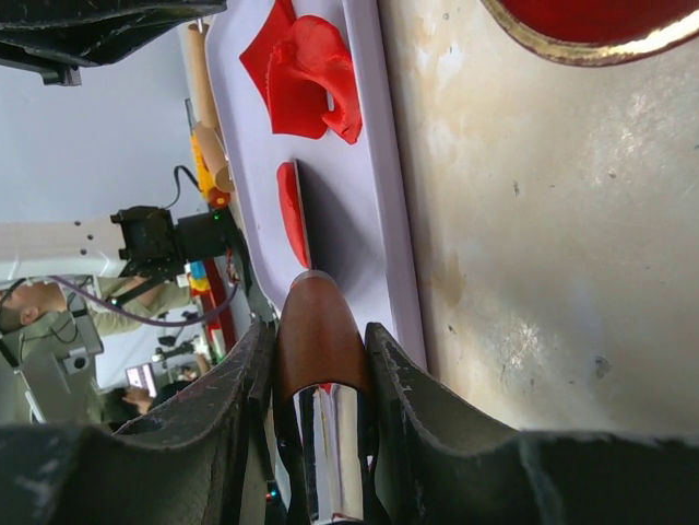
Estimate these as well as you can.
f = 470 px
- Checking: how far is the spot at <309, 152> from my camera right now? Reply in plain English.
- It's roughly 24.7cm from the lens.
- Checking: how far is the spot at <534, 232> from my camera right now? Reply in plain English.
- It's roughly 11.2cm from the lens.
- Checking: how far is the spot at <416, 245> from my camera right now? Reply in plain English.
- It's roughly 16.8cm from the lens.
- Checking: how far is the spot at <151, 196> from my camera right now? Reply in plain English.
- It's roughly 91.2cm from the lens.
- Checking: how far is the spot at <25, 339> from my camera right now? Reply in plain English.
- It's roughly 91.3cm from the lens.
